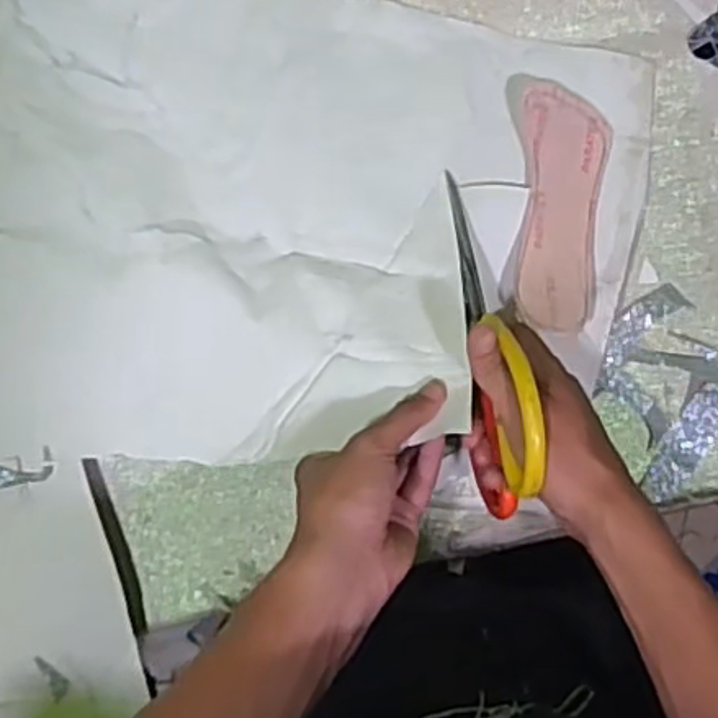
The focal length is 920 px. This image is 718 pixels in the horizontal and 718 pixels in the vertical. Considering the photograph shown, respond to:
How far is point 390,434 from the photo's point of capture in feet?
1.74

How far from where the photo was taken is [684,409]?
61.2 cm

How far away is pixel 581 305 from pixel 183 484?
28.2 centimetres

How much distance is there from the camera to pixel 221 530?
63.0 cm

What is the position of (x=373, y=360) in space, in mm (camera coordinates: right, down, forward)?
(11, -1, 572)

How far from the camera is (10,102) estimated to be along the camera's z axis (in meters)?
0.60

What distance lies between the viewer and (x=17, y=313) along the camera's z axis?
24.20 inches

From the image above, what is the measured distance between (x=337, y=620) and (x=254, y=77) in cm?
33.9

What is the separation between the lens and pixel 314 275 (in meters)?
0.59

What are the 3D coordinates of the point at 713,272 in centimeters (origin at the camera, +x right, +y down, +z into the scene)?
(24.6, -6.0, 61.0)

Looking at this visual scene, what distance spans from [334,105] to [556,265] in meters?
0.18

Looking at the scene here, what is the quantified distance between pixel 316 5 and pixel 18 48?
0.616ft

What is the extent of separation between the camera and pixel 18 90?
23.70 inches

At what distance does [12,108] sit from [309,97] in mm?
184

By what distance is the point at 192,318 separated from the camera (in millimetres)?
591

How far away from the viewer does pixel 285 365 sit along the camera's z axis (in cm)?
58.0

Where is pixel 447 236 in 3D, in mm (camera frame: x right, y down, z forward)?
(57, -79, 580)

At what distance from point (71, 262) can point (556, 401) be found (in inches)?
12.45
